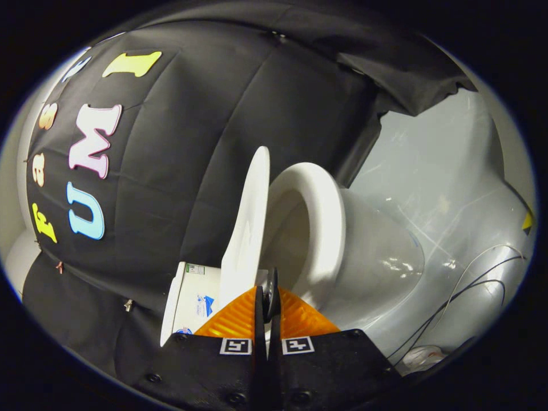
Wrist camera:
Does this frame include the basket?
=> No
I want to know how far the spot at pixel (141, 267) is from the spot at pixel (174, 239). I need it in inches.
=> 13.1
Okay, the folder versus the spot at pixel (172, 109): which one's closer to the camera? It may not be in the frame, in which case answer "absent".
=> absent
